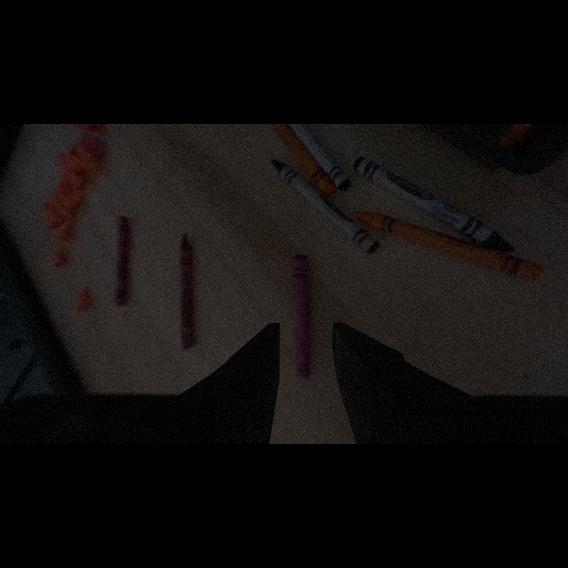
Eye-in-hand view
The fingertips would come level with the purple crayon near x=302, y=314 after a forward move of 7.2 cm.
